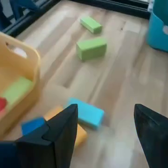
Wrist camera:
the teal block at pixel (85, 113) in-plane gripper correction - 2.3 centimeters to the left / 6.7 centimeters down.
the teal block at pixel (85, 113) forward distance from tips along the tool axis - 11.0 centimeters.
